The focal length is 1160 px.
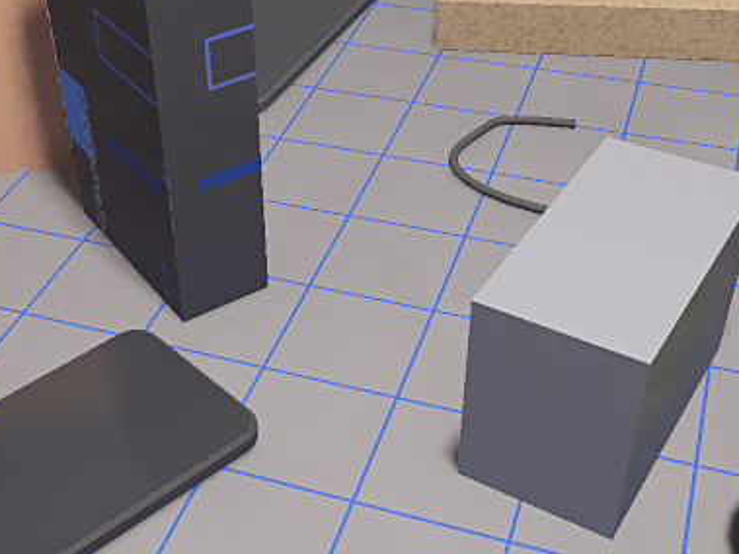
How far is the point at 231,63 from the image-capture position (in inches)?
15.20

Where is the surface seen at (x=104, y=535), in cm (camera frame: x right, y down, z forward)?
(-8.0, 7.8, 34.7)

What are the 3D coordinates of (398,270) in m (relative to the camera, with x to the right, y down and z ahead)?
(0.011, -0.003, 0.462)

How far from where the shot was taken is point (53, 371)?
1.314ft

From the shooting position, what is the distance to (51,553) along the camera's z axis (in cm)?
33.8

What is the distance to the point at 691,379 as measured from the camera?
1.282 ft

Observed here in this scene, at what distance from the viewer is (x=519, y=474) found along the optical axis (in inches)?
14.28

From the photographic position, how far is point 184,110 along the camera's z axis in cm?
38.4

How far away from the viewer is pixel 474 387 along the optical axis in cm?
35.2

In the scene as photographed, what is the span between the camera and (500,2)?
588 mm

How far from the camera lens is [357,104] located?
0.564 meters
